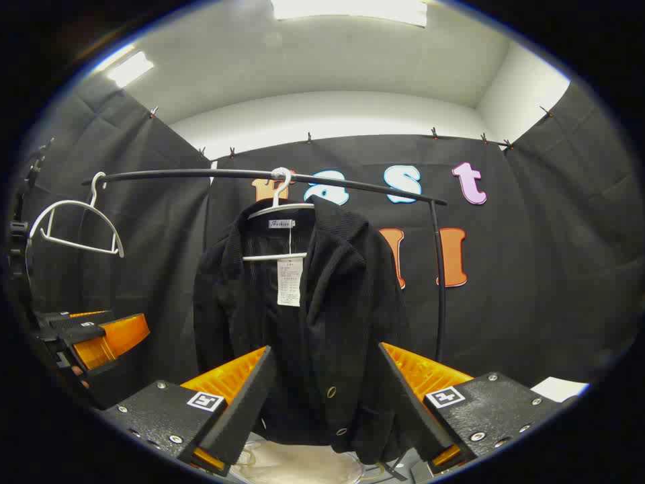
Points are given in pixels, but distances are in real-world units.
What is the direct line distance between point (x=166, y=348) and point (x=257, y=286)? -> 0.962 m.
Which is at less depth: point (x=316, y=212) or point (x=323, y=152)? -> Point (x=316, y=212).
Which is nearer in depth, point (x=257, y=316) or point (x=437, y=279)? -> Point (x=257, y=316).
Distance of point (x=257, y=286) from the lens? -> 0.384 m.
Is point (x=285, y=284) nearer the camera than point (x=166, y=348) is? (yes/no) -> Yes.
